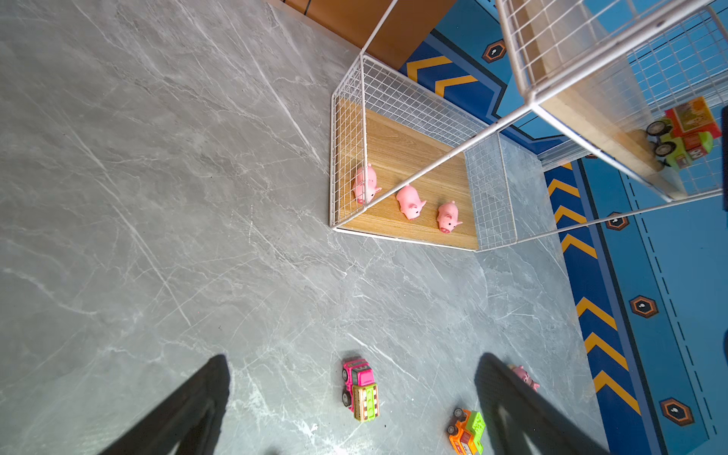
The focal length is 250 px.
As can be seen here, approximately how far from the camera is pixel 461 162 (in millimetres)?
512

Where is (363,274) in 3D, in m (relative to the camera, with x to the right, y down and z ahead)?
(0.011, 0.064, 0.340)

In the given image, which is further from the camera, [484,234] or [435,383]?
[484,234]

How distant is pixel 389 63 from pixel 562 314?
65.7cm

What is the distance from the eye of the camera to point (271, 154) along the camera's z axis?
1.030 ft

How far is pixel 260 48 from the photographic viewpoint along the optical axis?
1.126ft

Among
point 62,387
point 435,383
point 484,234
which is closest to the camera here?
point 62,387

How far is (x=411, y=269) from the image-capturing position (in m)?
0.388

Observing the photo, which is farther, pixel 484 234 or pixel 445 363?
pixel 484 234

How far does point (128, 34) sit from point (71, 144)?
0.128m

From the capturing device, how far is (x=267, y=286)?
0.898 ft

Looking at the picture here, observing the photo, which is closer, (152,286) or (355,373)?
(152,286)

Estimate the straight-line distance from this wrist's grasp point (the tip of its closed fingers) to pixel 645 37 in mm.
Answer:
169

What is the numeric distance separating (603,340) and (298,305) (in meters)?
0.796

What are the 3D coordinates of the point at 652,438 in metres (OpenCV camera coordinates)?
(0.643, 0.434, 0.552)

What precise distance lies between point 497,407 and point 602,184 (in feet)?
2.915

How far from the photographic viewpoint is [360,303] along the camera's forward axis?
0.327 meters

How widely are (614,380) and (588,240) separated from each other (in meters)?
0.321

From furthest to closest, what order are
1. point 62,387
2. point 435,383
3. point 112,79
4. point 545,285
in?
1. point 545,285
2. point 435,383
3. point 112,79
4. point 62,387

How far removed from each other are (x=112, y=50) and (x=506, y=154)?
74.8 cm

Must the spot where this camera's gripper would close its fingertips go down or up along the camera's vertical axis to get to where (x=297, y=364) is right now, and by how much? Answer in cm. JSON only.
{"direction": "down", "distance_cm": 8.9}

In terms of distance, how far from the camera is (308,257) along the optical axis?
305mm

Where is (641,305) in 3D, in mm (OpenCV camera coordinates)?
(671, 181, 598)

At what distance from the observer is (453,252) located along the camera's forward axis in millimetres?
448

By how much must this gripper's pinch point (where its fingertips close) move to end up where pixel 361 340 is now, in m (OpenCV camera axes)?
(0.009, 0.085, 0.222)

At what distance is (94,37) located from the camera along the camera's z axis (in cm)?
24.7

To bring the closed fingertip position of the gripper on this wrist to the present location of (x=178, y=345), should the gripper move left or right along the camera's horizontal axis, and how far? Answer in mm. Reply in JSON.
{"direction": "left", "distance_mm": 154}
